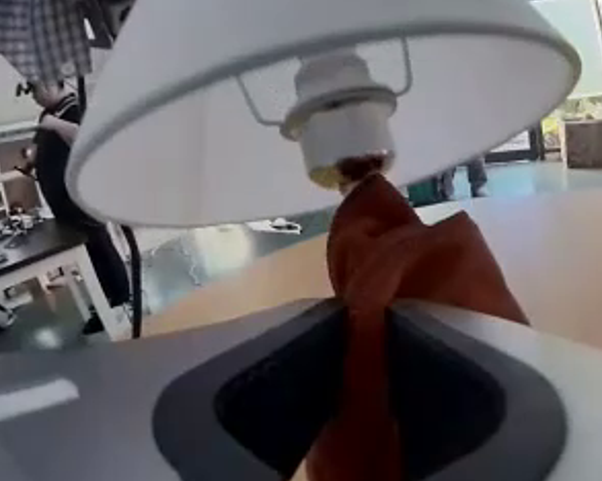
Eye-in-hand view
Question: what is distance of point (301, 292) to the camera
Answer: 45.1cm

Question: Which is nearer in depth, point (307, 272) or point (522, 175)?
Answer: Point (307, 272)

Question: In this image, which is closer: point (510, 163) or point (561, 140)?
Answer: Point (561, 140)

Question: Depth estimate for point (508, 251), please.
Answer: 36.8cm

Question: Point (321, 257) — depth?
Answer: 55.8cm

